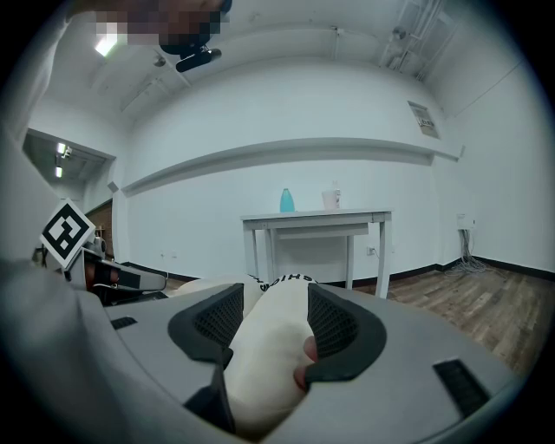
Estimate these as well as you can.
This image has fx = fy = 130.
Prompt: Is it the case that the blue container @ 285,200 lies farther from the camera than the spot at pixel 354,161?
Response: no

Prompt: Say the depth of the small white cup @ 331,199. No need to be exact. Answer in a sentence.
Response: From where the picture was taken, the small white cup @ 331,199 is about 25 inches away.

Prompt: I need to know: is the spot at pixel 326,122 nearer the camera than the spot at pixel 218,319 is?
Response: no

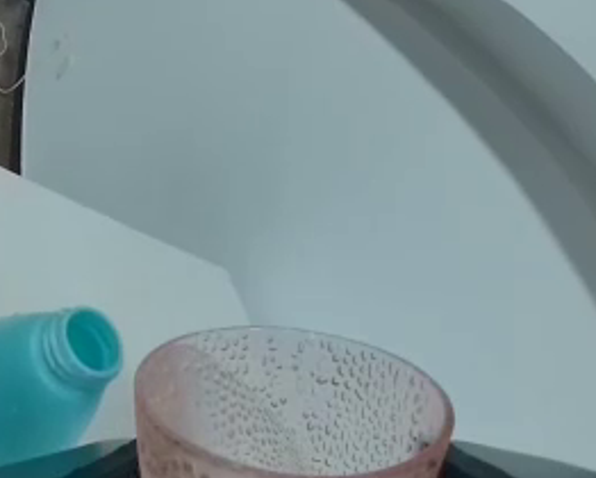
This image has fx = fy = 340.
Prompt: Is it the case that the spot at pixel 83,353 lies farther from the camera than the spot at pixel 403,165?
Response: no

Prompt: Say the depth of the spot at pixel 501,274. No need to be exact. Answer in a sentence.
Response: From where the picture was taken, the spot at pixel 501,274 is about 21 inches away.

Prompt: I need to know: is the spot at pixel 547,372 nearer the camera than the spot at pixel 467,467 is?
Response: no

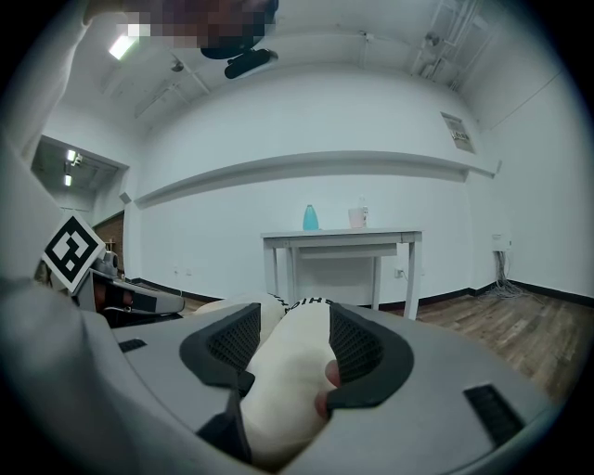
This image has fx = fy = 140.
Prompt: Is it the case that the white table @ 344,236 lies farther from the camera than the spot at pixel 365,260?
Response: no

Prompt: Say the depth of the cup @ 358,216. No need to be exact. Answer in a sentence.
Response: From where the picture was taken, the cup @ 358,216 is about 25 inches away.

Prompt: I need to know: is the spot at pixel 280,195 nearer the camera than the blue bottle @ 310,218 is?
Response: no

